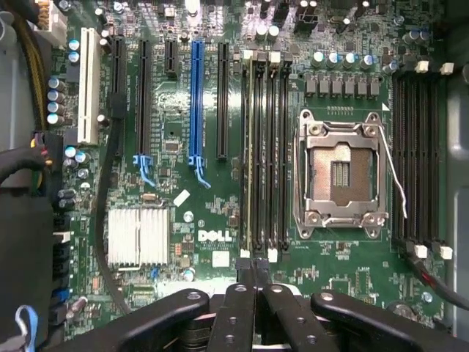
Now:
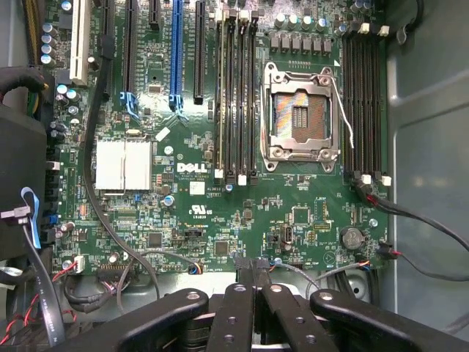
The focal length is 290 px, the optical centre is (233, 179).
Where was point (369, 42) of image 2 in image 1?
[426, 80]
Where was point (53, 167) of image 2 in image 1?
[63, 239]
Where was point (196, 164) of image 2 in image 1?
[219, 232]
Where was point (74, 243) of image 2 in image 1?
[87, 319]
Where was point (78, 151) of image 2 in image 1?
[89, 219]
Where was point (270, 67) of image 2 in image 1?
[305, 115]
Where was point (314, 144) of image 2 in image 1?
[357, 208]
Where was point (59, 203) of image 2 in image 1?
[70, 276]
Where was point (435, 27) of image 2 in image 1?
out of view
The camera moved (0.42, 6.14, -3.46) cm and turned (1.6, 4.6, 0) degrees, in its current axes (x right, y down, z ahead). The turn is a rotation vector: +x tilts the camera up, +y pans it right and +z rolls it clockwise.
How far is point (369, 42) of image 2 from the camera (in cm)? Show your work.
Match in image 1: (426, 80)
Lens distortion: small
Corrected for the turn = (426, 80) rotated by (-1.6, -4.6, 0) degrees = (393, 93)
Disparity in y = 93 - 42 = 51 px
Pixels from centre = 93 - 179 = -86 px
Depth = (focal length × move down - pixels from centre × move ahead) / disparity = (290 × 6.14 - (-86) × (-3.46)) / 51 = (1780.6 - 297.56) / 51 = 1483.04 / 51 = 29.1 cm
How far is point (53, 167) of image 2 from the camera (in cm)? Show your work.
Match in image 1: (63, 239)
Lens distortion: small
Corrected for the turn = (63, 239) rotated by (-1.6, -4.6, 0) degrees = (29, 251)
Disparity in y = 251 - 167 = 84 px
Pixels from centre = 251 - 179 = 72 px
Depth = (focal length × move down - pixels from centre × move ahead) / disparity = (290 × 6.14 - 72 × (-3.46)) / 84 = (1780.6 - (-249.12)) / 84 = 2029.72 / 84 = 24.2 cm
